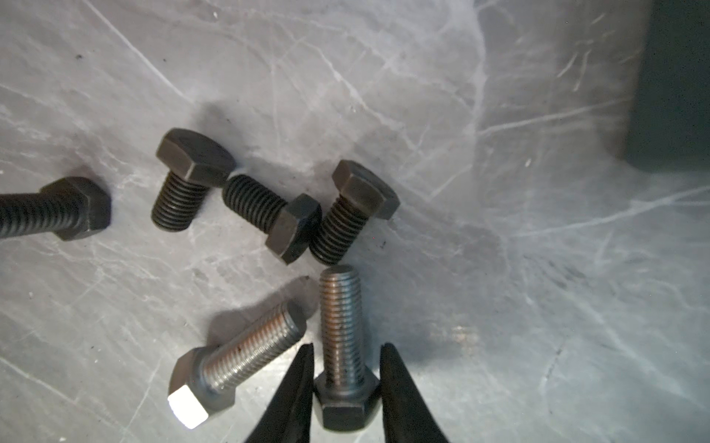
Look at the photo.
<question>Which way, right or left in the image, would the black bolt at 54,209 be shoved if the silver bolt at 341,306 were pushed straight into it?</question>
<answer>Left</answer>
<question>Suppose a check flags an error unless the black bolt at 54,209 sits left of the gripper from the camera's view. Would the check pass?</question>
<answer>Yes</answer>
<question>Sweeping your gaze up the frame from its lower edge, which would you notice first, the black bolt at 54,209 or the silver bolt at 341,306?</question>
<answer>The silver bolt</answer>
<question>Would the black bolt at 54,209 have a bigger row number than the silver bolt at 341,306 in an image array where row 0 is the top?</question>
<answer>No</answer>
